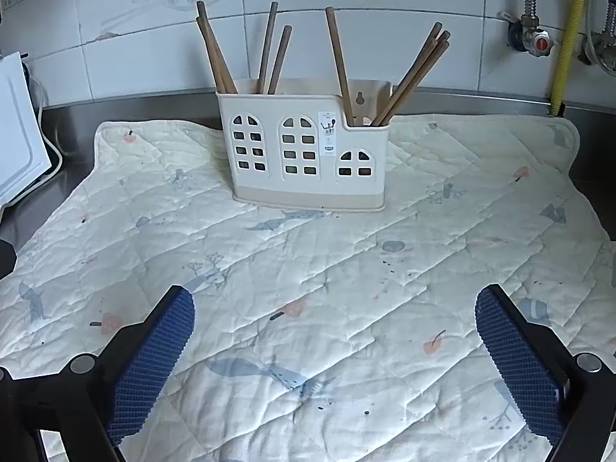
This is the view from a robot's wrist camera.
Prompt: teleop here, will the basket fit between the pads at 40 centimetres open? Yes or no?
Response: yes

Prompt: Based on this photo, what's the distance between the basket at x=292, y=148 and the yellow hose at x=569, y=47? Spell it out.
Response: forty centimetres

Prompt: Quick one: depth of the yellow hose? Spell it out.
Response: forty centimetres

